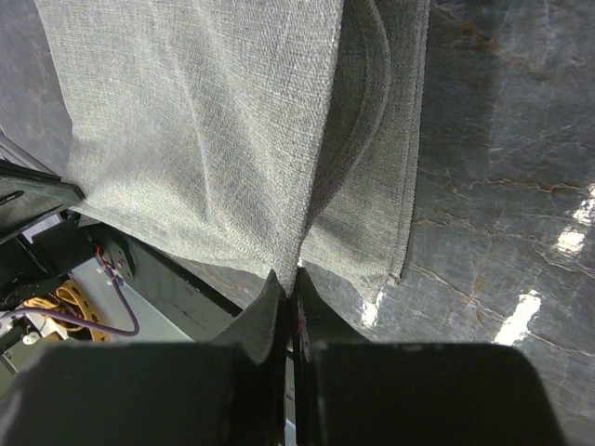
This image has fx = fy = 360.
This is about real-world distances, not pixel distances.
Find the distance between the spot at (503,392) and the spot at (102,26). Reply in plain English.
Estimated: 10.4 inches.
the spot at (26,199) vs the spot at (516,301), which is further away
Reply in plain English.
Farther: the spot at (26,199)
I need to know: is the spot at (59,252) over 30 inches from the camera? Reply YES or NO.
NO
What is the depth value of the spot at (323,190)? Reply in plain English.
Approximately 6.3 inches.
depth from camera for the spot at (503,392)
Reply in plain English.
Approximately 1.2 inches.
For this image, determine the depth of the spot at (327,273). Reply in plain English.
About 8.8 inches from the camera.
